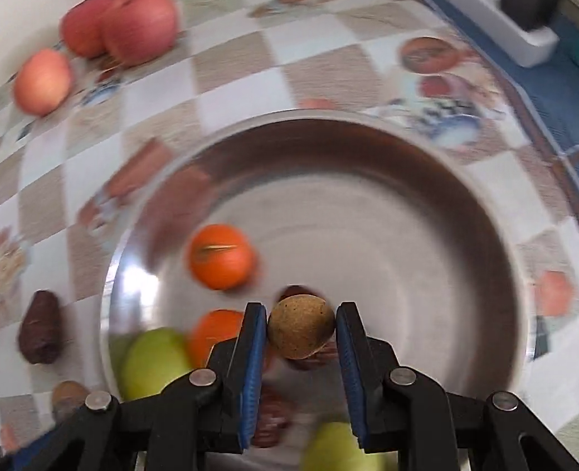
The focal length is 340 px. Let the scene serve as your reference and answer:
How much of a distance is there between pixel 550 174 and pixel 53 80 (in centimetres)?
43.8

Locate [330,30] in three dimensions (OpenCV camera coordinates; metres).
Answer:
(0.033, -0.167, 0.242)

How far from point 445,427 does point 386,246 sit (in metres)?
0.14

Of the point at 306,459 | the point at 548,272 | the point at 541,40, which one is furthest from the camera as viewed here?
the point at 541,40

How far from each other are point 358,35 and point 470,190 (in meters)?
0.16

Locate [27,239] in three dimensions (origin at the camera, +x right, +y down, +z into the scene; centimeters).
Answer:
(-22.9, 0.5, 23.6)

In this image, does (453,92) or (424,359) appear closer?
(424,359)

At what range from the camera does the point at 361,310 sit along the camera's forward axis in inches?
7.23

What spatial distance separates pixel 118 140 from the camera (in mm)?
242

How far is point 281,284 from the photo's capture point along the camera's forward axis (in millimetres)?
195

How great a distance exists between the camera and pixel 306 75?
23.0cm

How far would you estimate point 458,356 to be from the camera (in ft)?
0.53

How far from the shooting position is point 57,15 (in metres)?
0.31

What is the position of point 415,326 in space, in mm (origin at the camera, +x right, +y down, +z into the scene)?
(69, 50, 175)

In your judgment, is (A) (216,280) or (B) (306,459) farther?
(A) (216,280)

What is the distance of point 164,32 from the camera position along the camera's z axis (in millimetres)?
252

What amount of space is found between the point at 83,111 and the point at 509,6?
39.6cm

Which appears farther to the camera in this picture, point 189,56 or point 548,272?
point 189,56

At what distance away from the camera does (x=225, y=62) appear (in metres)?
0.25

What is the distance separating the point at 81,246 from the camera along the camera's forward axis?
8.82 inches

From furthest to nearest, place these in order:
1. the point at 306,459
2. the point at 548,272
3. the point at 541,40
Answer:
the point at 541,40 > the point at 548,272 > the point at 306,459

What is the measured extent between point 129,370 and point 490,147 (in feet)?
0.86

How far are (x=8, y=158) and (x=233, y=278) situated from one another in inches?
12.19
